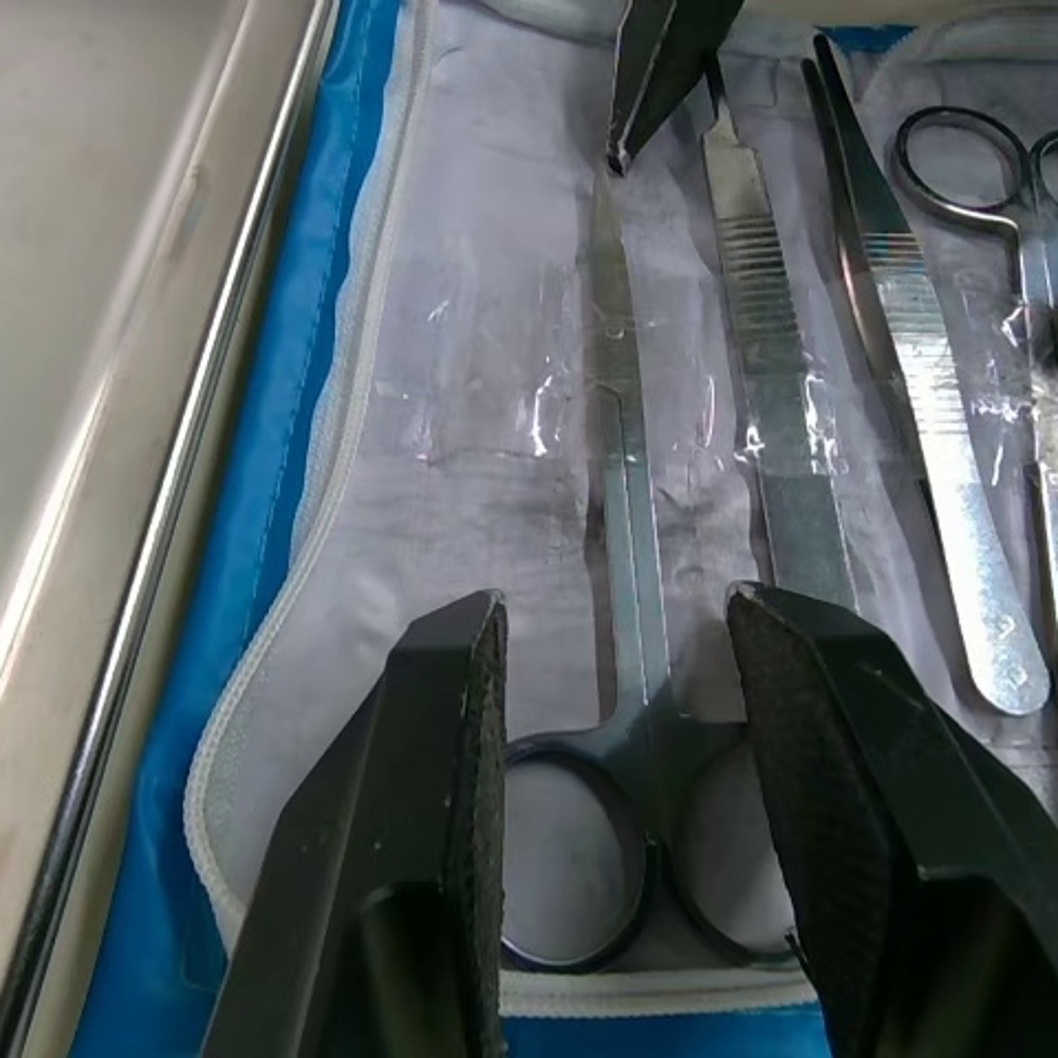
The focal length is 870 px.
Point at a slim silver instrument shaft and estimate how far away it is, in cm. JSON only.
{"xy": [796, 505], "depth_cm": 11.5}
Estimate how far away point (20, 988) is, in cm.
9.2
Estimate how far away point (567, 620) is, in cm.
10.9
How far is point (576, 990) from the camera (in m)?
0.087
